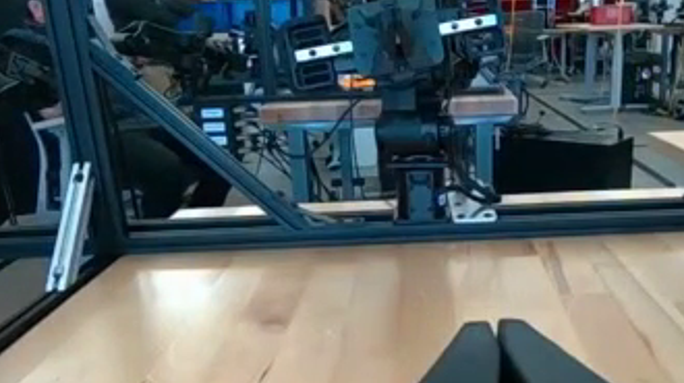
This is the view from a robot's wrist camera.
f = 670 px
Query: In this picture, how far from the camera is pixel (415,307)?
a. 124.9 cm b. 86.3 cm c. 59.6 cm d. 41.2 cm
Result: c. 59.6 cm
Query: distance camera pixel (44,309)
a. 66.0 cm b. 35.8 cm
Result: a. 66.0 cm
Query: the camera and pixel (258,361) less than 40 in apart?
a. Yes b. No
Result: a. Yes
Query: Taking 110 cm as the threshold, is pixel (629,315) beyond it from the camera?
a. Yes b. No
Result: b. No
